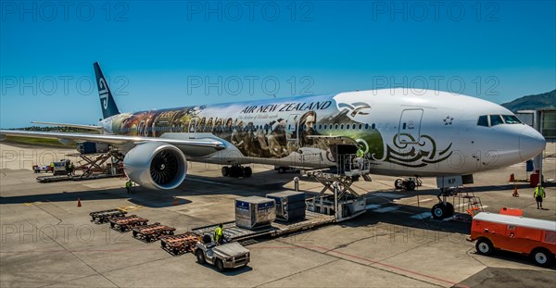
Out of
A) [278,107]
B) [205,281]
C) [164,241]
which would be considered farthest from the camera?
[278,107]

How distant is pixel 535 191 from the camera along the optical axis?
71.3 ft

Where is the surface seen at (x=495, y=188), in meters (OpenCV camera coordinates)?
(12.89, 2.64, 24.70)

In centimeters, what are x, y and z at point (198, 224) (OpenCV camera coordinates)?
(-304, 309, 1598)

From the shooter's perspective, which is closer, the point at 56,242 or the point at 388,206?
the point at 56,242

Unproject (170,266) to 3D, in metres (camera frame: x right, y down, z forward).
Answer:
(-2.91, 3.30, 11.23)

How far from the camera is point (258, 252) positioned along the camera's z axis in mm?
12375

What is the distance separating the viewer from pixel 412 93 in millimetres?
17172

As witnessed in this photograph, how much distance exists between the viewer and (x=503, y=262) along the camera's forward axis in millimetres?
11195

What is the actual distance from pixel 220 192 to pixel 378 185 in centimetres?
974

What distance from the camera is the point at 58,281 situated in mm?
10219

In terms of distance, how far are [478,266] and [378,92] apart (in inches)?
368

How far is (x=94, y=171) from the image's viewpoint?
33781 mm

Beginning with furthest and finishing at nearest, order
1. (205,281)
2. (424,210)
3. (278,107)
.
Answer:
(278,107) > (424,210) > (205,281)

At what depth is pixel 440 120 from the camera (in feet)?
50.2

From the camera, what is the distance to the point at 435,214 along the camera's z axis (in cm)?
1620

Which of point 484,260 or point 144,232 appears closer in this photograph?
point 484,260

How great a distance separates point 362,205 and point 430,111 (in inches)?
181

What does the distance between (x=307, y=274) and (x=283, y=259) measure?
1.34 metres

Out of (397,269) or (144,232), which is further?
(144,232)

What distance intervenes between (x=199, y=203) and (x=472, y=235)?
12764mm

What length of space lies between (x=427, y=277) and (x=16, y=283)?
9998 millimetres

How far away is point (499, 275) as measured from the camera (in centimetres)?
1018
